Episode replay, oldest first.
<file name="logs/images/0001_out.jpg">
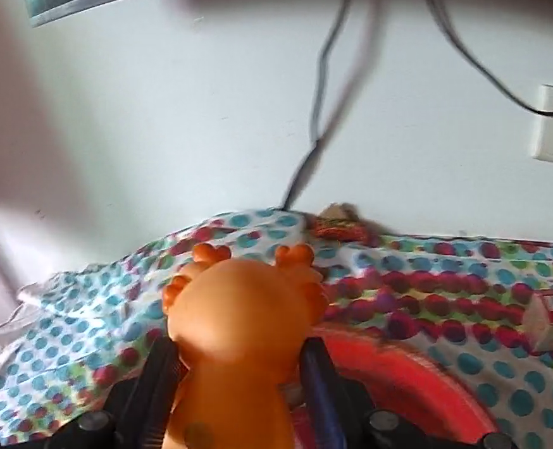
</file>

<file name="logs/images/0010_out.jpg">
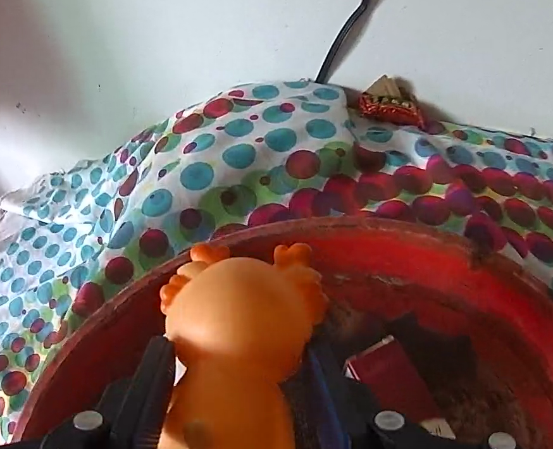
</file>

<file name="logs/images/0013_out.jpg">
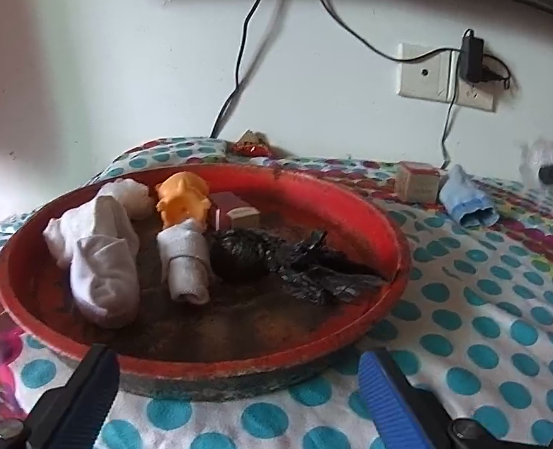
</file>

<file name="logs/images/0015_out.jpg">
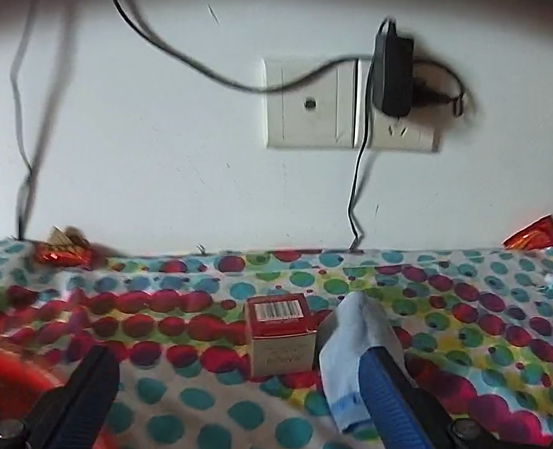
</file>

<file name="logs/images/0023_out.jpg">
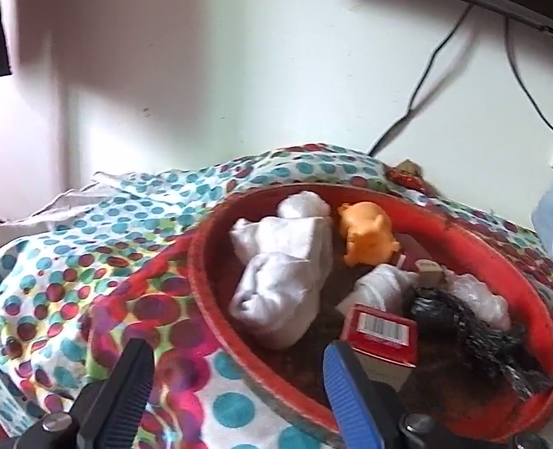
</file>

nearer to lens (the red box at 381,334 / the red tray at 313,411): The red tray
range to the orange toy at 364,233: 352 millimeters
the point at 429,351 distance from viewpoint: 282 millimeters
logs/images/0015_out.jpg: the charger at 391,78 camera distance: 298 millimeters
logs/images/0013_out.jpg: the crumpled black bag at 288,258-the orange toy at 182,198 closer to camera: The crumpled black bag
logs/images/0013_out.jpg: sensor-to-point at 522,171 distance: 612 millimeters
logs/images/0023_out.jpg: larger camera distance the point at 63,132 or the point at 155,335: The point at 63,132
